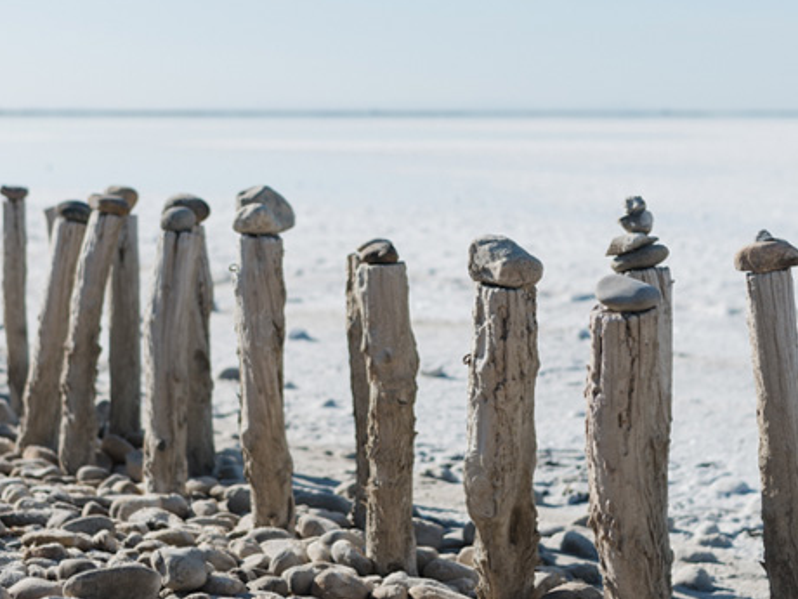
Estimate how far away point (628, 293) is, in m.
4.676
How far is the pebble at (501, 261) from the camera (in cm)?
514.8
